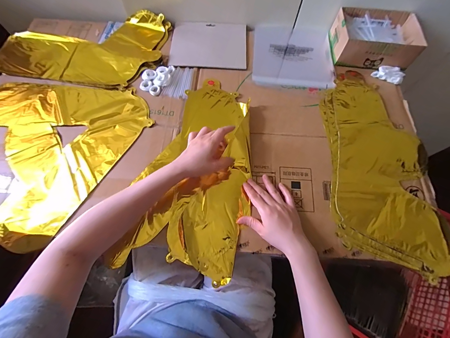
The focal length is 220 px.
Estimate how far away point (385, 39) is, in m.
0.529
